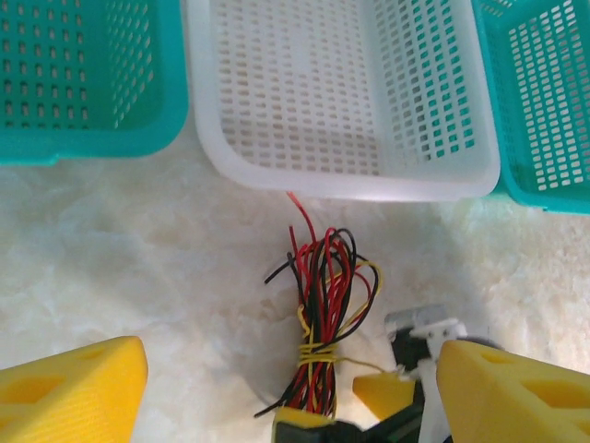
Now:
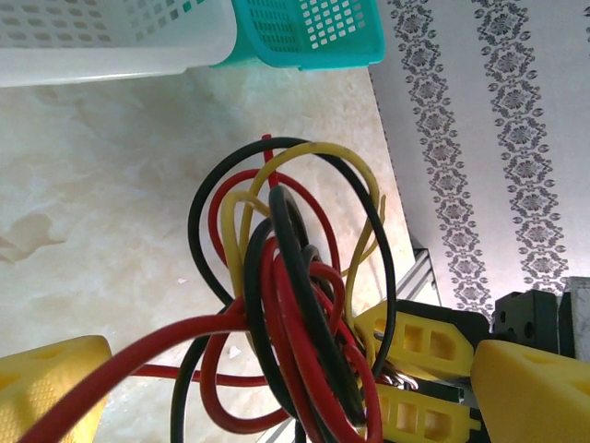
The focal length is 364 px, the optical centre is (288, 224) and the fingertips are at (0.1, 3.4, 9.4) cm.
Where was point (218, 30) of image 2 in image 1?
[481, 171]
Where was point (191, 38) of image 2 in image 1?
[452, 173]
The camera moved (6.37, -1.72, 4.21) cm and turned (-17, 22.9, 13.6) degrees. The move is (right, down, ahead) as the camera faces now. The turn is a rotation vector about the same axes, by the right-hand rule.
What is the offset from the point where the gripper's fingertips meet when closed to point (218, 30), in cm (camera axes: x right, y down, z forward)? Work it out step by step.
Same point in image 1: (481, 171)
Lens distortion: small
With the camera's turn undone = (481, 171) rotated by (17, -22.9, -13.6) degrees = (301, 37)
Parallax in x = 301 − 218 = 83 px
Pixels from centre = 301 − 288 = 13 px
Depth = (focal length × move right − pixels from centre × move ahead) ÷ parallax = (364 × 6.37 − 13 × 4.21) ÷ 83 = (2318.68 − 54.73) ÷ 83 = 2263.95 ÷ 83 = 27.3 cm
Right of the camera ≈ -5.4 cm
Down from the camera ≈ -14.7 cm
From the fingertips = (right, down, depth) − fingertips = (-5.4, -14.7, 27.3) − (0.1, 3.4, 9.4) = (-5.5, -18.1, 17.9) cm
Between the fingers? no
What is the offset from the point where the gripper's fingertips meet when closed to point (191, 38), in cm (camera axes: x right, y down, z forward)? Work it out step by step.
Same point in image 1: (452, 173)
Lens distortion: small
With the camera's turn undone = (452, 173) rotated by (17, -22.9, -13.6) degrees = (275, 42)
Parallax in x = 275 − 191 = 84 px
Pixels from centre = 275 − 288 = -13 px
Depth = (focal length × move right − pixels from centre × move ahead) ÷ parallax = (364 × 6.37 − (-13) × 4.21) ÷ 84 = (2318.68 − (-54.73)) ÷ 84 = 2373.41 ÷ 84 = 28.3 cm
Right of the camera ≈ -7.6 cm
Down from the camera ≈ -14.7 cm
From the fingertips = (right, down, depth) − fingertips = (-7.6, -14.7, 28.3) − (0.1, 3.4, 9.4) = (-7.7, -18.1, 18.9) cm
Between the fingers? no
